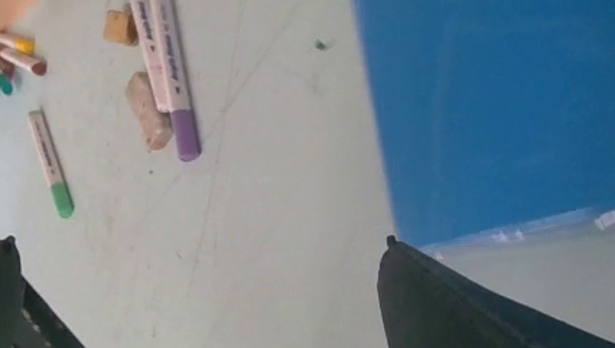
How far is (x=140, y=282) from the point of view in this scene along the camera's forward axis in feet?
1.343

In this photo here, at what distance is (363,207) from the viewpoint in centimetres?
27.9

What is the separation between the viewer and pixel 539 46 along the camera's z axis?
21.4cm

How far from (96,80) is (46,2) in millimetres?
142

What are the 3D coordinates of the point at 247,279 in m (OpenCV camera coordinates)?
(-0.033, 0.056, 0.331)

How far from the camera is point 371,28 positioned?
257mm

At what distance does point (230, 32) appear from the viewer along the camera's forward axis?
353 mm

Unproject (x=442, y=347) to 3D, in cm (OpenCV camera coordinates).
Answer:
(2.3, 3.0, 11.4)

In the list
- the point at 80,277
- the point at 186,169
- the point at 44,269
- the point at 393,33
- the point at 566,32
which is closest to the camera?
the point at 566,32

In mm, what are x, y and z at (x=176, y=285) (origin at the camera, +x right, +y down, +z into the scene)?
(-82, 69, 379)

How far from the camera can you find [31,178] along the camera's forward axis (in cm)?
56.1

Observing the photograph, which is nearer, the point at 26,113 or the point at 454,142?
the point at 454,142

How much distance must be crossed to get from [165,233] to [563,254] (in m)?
0.244

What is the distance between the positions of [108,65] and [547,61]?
0.336m

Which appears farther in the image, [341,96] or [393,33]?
[341,96]

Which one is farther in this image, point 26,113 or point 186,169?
point 26,113

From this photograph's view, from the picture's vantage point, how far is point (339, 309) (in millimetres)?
285

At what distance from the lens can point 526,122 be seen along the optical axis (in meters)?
0.215

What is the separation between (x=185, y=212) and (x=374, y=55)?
0.564ft

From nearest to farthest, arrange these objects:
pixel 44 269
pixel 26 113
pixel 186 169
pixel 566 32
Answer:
pixel 566 32 < pixel 186 169 < pixel 44 269 < pixel 26 113

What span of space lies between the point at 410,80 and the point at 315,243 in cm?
9.3

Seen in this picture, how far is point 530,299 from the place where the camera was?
226 millimetres

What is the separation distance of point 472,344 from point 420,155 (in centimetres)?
14.1
